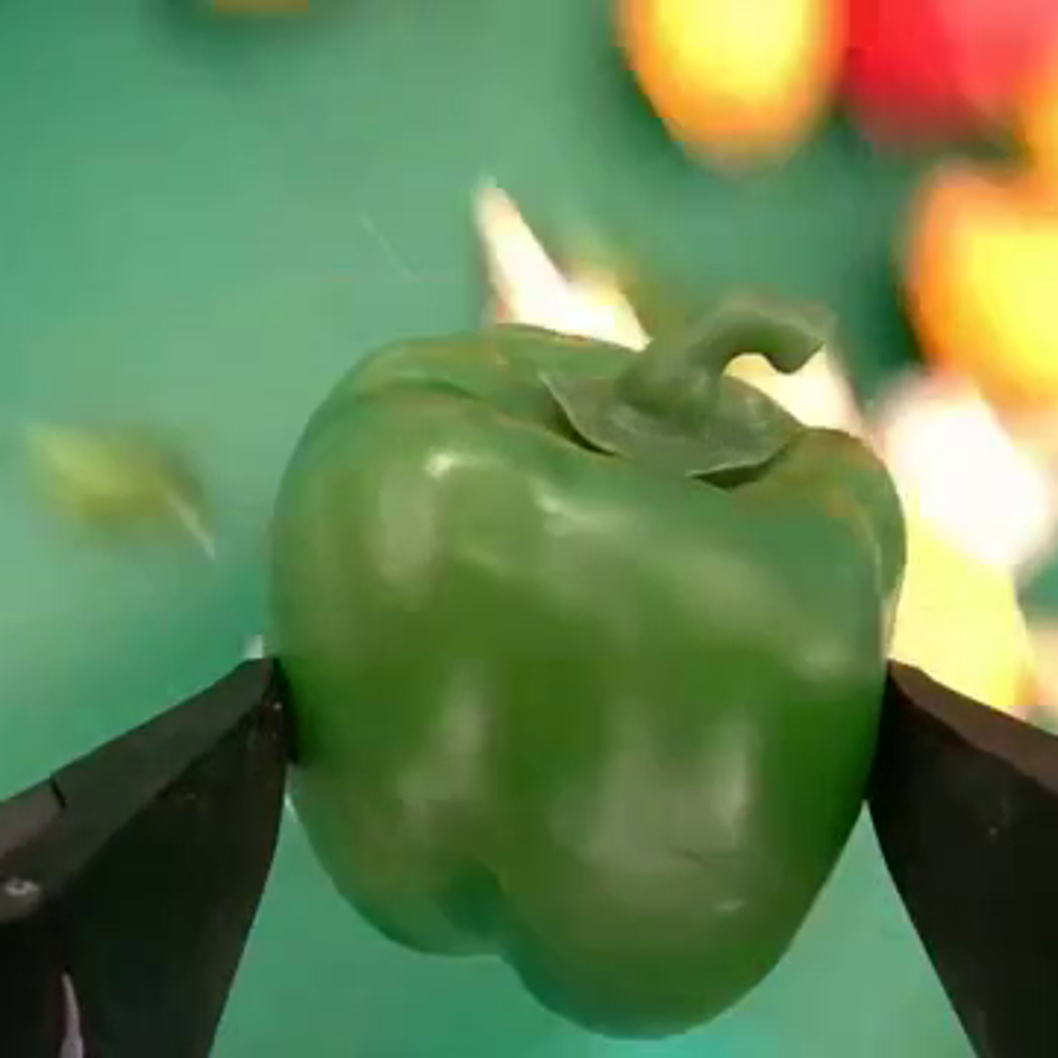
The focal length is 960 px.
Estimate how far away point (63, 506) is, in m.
0.26
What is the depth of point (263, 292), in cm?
27.5
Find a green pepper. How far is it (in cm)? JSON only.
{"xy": [583, 674], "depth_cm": 8.7}
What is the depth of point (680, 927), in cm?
9.1
